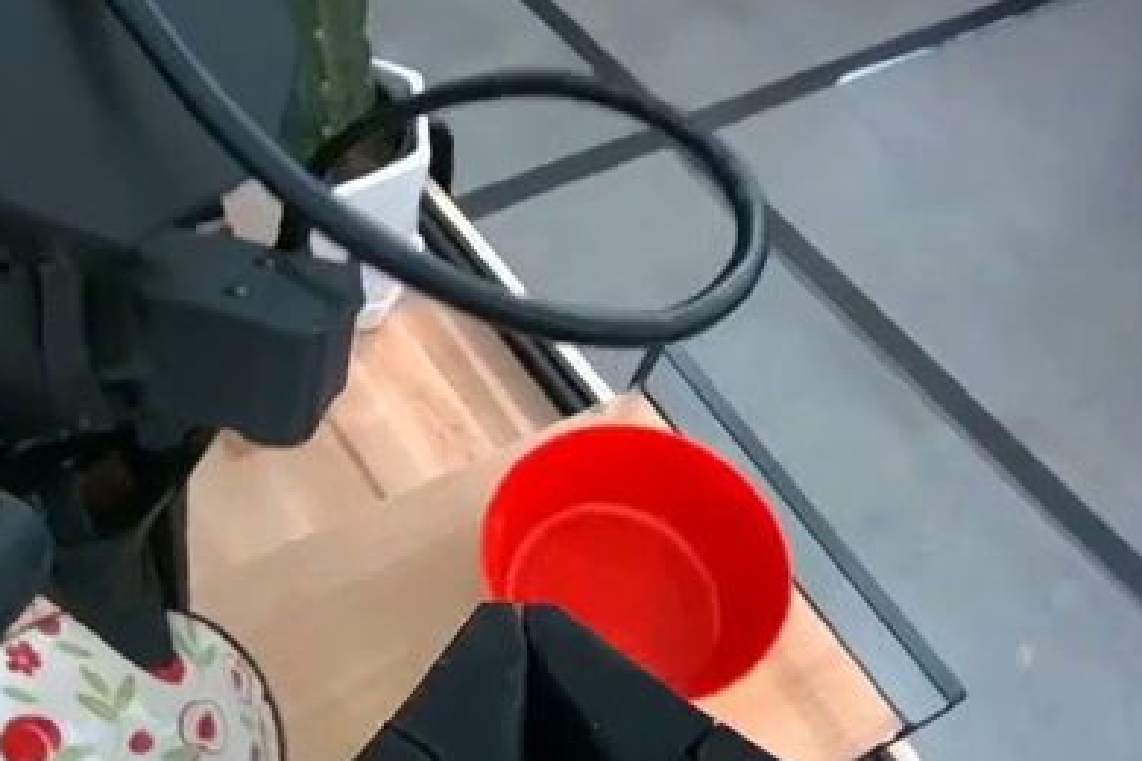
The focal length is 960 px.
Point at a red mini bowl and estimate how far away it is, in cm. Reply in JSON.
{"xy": [633, 537], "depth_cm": 41.3}
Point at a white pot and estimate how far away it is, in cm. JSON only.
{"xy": [385, 191], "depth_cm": 57.5}
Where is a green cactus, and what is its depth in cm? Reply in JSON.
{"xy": [332, 92], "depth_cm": 54.6}
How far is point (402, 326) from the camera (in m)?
0.674
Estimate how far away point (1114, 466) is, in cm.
175.9
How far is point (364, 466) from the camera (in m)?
0.614
